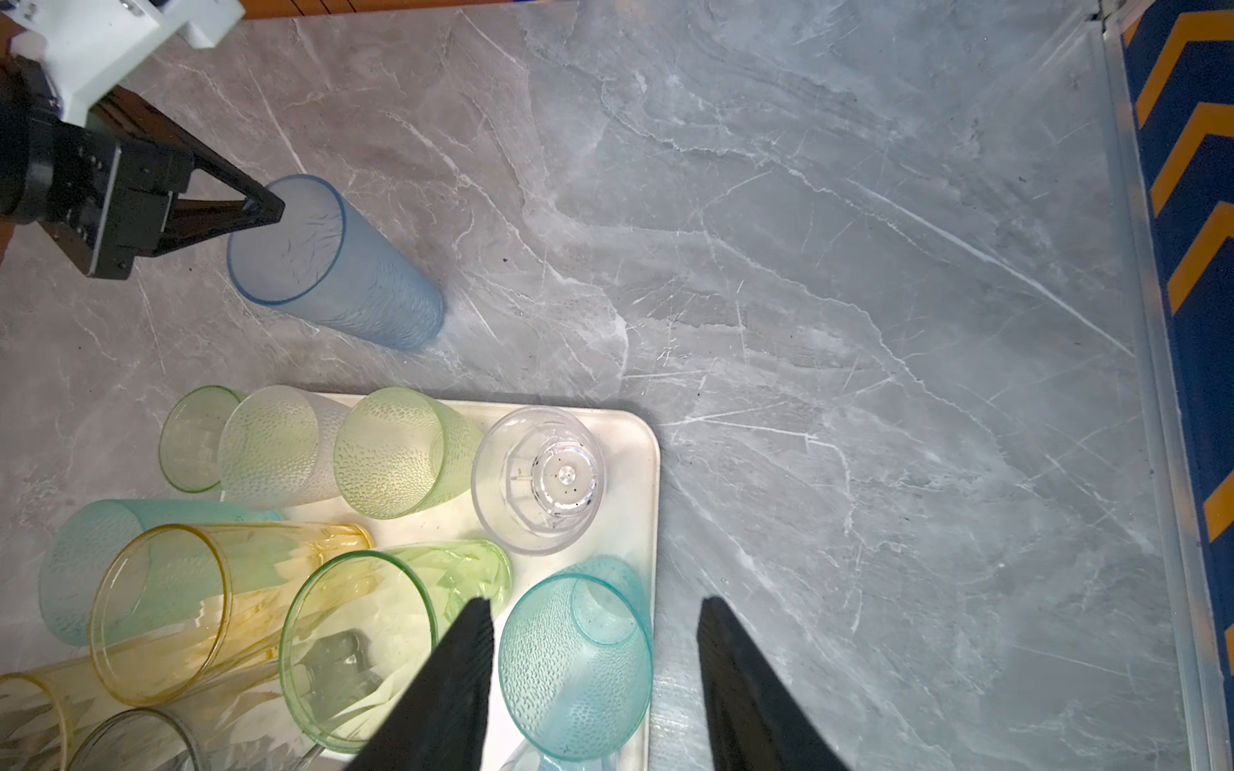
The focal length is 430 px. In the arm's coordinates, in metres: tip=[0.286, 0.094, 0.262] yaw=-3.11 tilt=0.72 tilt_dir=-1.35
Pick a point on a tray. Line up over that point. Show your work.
Tray: pixel (619, 534)
Going straight down, the gripper lands at: (650, 523)
Error right in the picture: about -0.024 m
Error up in the picture: about -0.007 m
Picture right, in the arm's axes = (cos(yaw), sin(yaw)) = (cos(-3.11), sin(-3.11)) = (-1.000, -0.032)
Picture up, in the arm's axes = (-sin(yaw), cos(yaw)) = (0.032, -1.000)
Move = error right * picture right + error up * picture up = -0.024 * (-1.000, -0.032) + (-0.007) * (0.032, -1.000) = (0.024, 0.008) m
New position = tip + move = (0.286, 0.094) + (0.024, 0.008) = (0.310, 0.102) m
Distance to move = sqrt(0.024^2 + 0.008^2) = 0.025 m
Lined up already (within 0.02 m)? 0.025 >= 0.02, so no
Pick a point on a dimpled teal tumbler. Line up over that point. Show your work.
Dimpled teal tumbler: pixel (576, 638)
Going straight down, the gripper lands at: (650, 523)
Error right in the picture: about -0.033 m
Error up in the picture: about -0.044 m
Picture right, in the arm's axes = (cos(yaw), sin(yaw)) = (cos(-3.11), sin(-3.11)) = (-1.000, -0.032)
Picture up, in the arm's axes = (-sin(yaw), cos(yaw)) = (0.032, -1.000)
Move = error right * picture right + error up * picture up = -0.033 * (-1.000, -0.032) + (-0.044) * (0.032, -1.000) = (0.032, 0.045) m
New position = tip + move = (0.286, 0.094) + (0.032, 0.045) = (0.318, 0.139) m
Distance to move = sqrt(0.032^2 + 0.045^2) = 0.055 m
Lined up already (within 0.02 m)? 0.055 >= 0.02, so no
